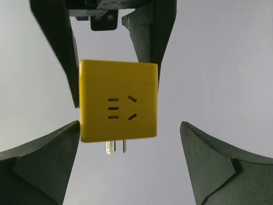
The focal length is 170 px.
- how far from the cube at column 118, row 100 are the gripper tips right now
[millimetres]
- Around 43 mm
